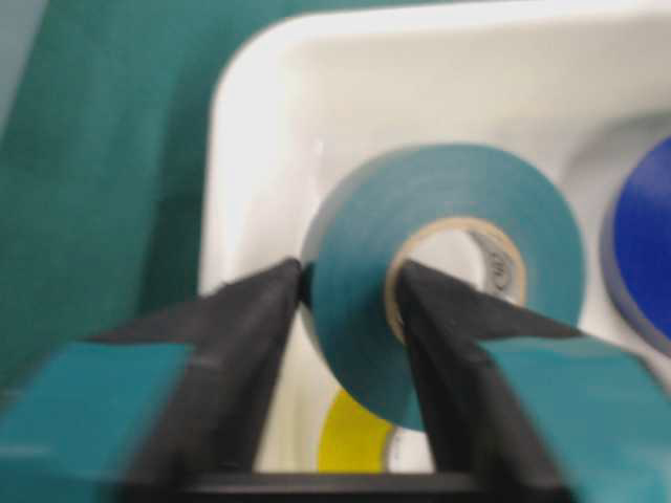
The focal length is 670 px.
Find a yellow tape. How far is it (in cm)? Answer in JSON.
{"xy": [352, 444], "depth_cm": 18.9}
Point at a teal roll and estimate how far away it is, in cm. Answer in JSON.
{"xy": [409, 189], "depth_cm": 14.1}
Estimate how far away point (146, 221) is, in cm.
24.1
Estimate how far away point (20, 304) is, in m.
0.240
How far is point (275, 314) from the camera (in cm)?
13.9
